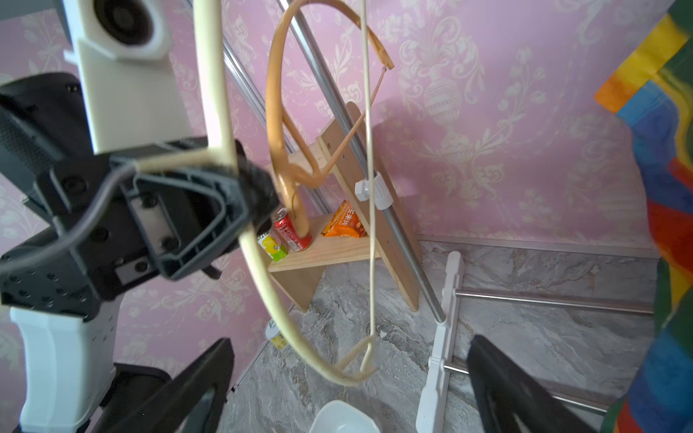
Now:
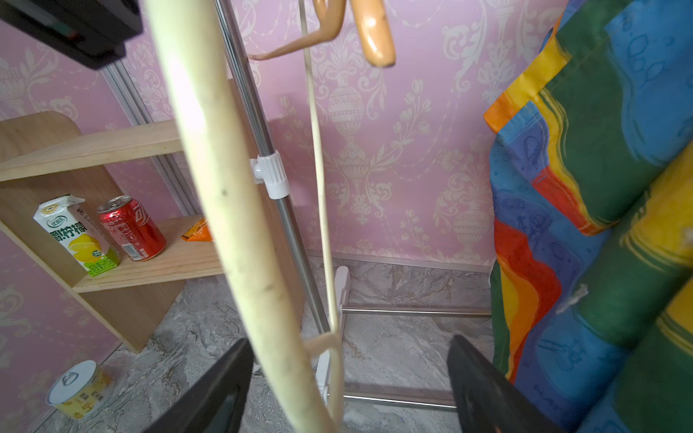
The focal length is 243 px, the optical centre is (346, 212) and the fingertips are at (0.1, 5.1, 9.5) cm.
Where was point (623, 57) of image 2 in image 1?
out of view
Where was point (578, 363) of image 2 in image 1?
[674, 378]
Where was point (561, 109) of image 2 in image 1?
[688, 89]
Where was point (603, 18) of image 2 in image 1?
out of view
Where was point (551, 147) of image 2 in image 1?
[680, 135]
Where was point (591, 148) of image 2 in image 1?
out of view
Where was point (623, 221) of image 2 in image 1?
out of view
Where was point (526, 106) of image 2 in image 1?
[646, 85]
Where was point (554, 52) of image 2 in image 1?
[669, 30]
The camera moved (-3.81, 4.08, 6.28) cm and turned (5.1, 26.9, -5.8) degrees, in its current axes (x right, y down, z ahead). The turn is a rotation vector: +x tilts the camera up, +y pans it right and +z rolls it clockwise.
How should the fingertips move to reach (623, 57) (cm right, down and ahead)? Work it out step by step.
Same point in image 1: out of view, so can't triangulate
Depth ≈ 15.0 cm
Right of the camera ≈ 17.1 cm
Down from the camera ≈ -8.9 cm
Offset = (right, down, depth) − fingertips = (17.1, -8.9, 15.0) − (0.1, 5.1, 9.5) = (17.0, -14.0, 5.5) cm
Between the fingers? no
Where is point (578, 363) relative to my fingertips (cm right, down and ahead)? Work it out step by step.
Same point in image 1: (674, 378)
Lens distortion: small
With the camera's turn undone = (674, 378) rotated by (-5.1, -26.9, 5.8) degrees = (464, 366)
Parallax in x = 464 − 578 = -114 px
Pixels from centre = 464 − 346 = 118 px
Depth = (focal length × move right − pixels from centre × move ahead) / parallax = (243 × (-3.81) − 118 × 6.28) / (-114) = (-925.83 − 741.04) / (-114) = -1666.87 / (-114) = 14.6 cm
Right of the camera ≈ 13.9 cm
Down from the camera ≈ 8.5 cm
Offset = (right, down, depth) − fingertips = (13.9, 8.5, 14.6) − (0.1, 5.1, 9.5) = (13.8, 3.4, 5.1) cm
Between the fingers? no
